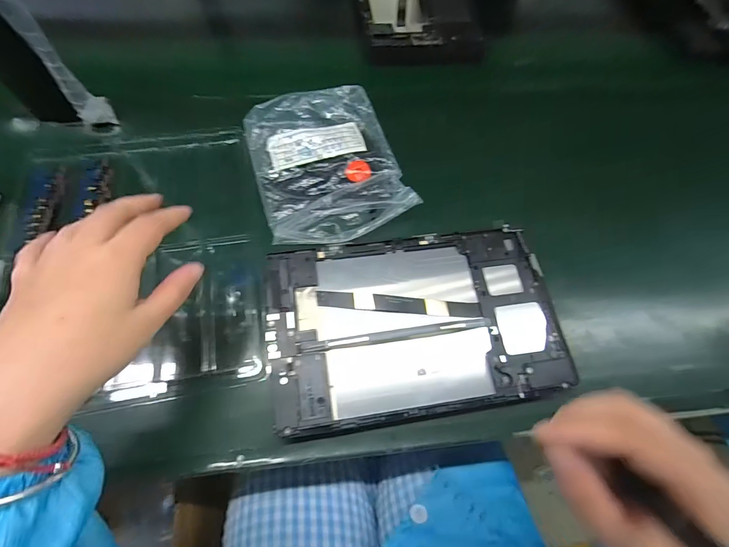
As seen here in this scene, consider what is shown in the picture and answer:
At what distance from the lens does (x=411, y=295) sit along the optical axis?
301mm

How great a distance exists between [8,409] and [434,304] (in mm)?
263

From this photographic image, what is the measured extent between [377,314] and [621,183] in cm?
62.5

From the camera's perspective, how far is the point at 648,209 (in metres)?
0.607

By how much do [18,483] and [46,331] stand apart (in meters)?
0.066

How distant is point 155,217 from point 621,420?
27.4 cm

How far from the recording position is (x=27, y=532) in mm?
156

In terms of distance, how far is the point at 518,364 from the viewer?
0.933 feet

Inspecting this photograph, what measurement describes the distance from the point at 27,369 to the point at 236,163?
261 millimetres

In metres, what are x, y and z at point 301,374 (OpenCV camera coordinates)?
(-0.048, 0.077, 0.269)

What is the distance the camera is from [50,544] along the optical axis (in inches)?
6.42

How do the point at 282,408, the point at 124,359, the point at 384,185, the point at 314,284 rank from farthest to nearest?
1. the point at 384,185
2. the point at 314,284
3. the point at 282,408
4. the point at 124,359

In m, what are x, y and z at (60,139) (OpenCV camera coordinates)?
(-0.306, -0.135, 0.353)

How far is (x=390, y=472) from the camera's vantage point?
456 mm

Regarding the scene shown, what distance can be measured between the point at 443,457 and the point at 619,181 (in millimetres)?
596

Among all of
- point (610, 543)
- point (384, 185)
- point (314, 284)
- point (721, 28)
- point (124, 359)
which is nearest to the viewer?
point (610, 543)

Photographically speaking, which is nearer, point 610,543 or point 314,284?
point 610,543

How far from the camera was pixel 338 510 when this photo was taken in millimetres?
411

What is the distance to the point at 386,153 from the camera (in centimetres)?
37.1

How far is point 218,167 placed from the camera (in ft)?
1.199

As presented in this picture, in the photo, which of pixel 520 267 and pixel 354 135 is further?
pixel 354 135

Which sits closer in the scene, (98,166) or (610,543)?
(610,543)

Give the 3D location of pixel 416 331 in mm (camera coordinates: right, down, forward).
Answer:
(42, 46, 280)
